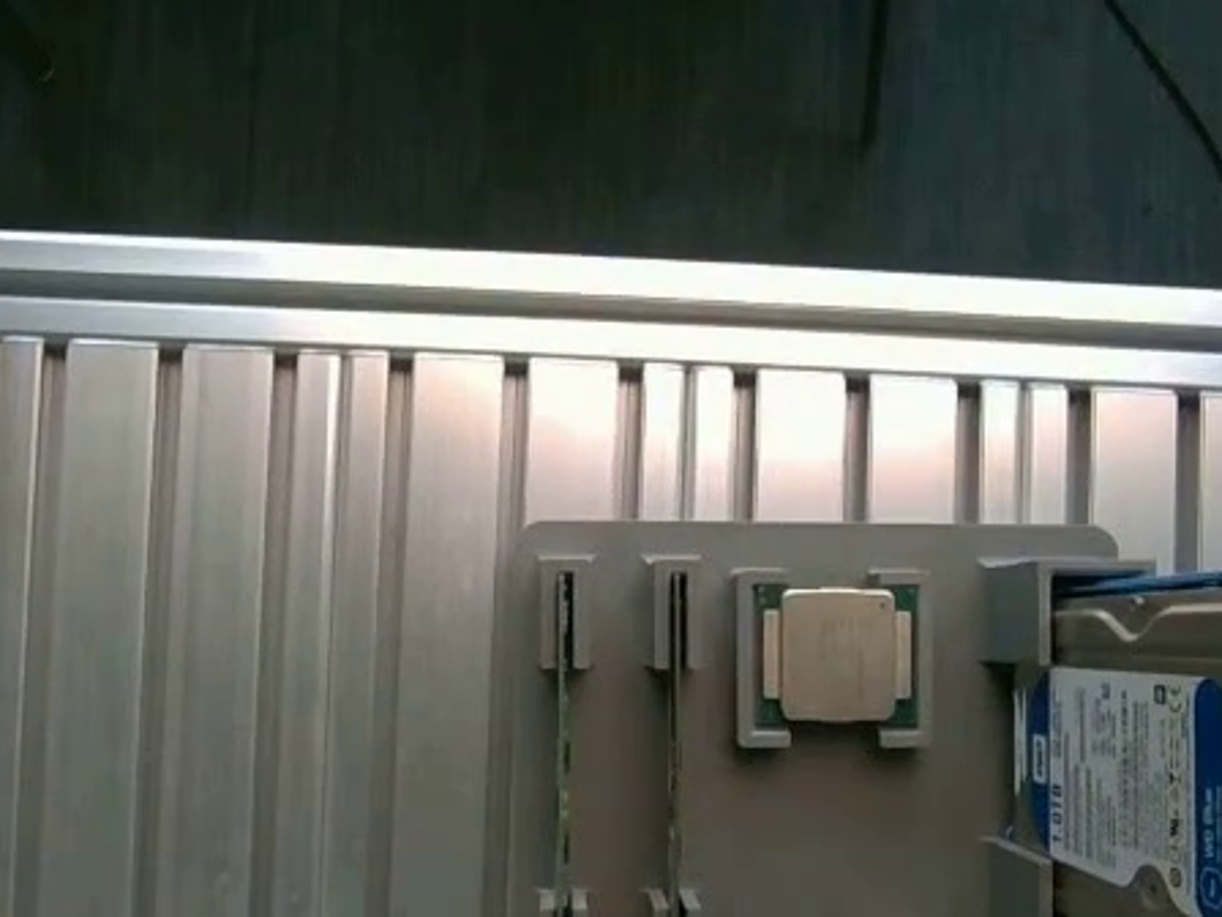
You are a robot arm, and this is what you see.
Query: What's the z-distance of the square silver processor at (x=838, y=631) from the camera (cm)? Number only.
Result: 35.1
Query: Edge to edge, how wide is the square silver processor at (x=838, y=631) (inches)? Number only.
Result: 1.5
